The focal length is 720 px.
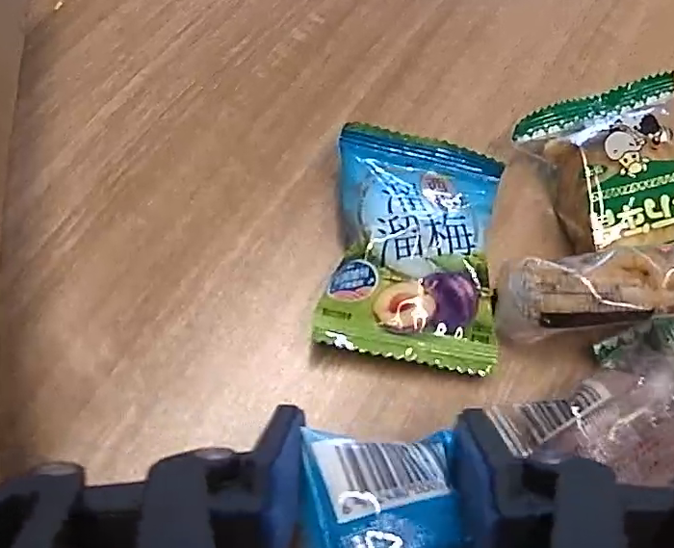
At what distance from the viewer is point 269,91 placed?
0.221 metres

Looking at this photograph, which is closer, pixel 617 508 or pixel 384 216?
pixel 617 508

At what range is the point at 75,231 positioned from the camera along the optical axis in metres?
0.195

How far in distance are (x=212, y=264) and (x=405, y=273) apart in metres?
0.053

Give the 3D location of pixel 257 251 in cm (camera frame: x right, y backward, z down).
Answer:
(-2.2, -19.7, -0.6)

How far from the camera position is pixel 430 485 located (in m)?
0.140

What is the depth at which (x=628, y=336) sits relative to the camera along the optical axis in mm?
184

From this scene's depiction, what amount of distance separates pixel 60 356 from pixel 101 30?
116 millimetres

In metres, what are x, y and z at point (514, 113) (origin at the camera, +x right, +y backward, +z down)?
(0.058, -0.227, -0.053)

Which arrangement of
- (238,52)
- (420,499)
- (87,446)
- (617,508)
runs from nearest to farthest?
(617,508), (420,499), (87,446), (238,52)

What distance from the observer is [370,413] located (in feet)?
0.593

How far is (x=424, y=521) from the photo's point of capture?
0.446ft

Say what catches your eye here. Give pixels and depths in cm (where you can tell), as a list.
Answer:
- clear-wrapped bar (612, 286)
- green cookie packet (641, 180): 19.4 cm
- blue barcode packet (381, 527): 13.4 cm
- plum packet (410, 257): 18.3 cm

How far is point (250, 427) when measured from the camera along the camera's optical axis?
17.6 cm

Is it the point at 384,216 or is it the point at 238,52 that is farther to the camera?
the point at 238,52

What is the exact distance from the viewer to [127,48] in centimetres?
22.4

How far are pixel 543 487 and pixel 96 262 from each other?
13.6 centimetres

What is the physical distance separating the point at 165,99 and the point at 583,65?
146 millimetres
